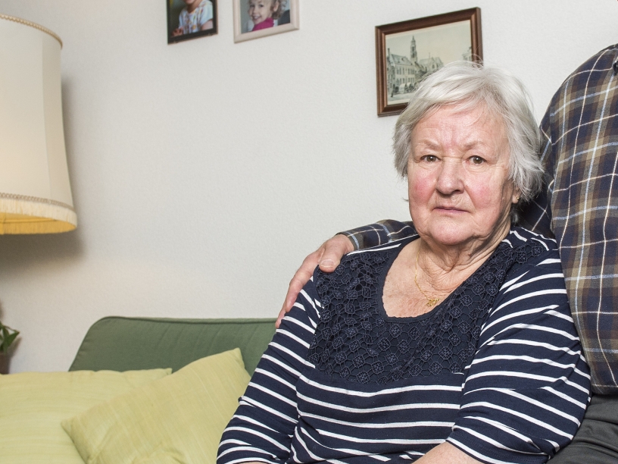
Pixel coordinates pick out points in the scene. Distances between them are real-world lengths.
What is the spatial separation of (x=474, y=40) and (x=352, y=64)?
36 centimetres

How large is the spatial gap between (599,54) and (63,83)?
6.74 ft

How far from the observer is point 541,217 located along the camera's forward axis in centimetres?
148

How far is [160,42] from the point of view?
290 centimetres

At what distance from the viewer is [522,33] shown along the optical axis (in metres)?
2.23

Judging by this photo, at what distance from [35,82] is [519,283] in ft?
6.15

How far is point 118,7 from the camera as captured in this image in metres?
3.01

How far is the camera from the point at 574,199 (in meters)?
1.34

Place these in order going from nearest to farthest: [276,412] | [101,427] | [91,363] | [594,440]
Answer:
[594,440] → [276,412] → [101,427] → [91,363]

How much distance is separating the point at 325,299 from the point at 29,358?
6.30ft

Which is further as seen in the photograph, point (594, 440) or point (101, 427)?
point (101, 427)

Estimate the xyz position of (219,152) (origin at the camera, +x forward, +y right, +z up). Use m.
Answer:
(2.74, -0.25, 0.22)

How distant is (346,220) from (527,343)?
1.27 metres

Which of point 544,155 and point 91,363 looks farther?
point 91,363

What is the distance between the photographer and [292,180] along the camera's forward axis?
259 centimetres

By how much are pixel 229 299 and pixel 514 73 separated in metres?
1.00

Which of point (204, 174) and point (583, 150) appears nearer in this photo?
point (583, 150)

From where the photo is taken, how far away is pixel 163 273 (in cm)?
283

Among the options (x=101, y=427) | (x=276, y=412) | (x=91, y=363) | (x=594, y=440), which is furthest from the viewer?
(x=91, y=363)

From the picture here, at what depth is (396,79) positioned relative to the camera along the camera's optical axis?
2.42m

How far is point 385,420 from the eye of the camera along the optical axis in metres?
1.29

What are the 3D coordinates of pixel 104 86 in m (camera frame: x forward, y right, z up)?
(3.03, -0.62, 0.44)

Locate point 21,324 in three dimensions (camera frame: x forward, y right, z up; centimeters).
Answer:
(317, -91, -30)
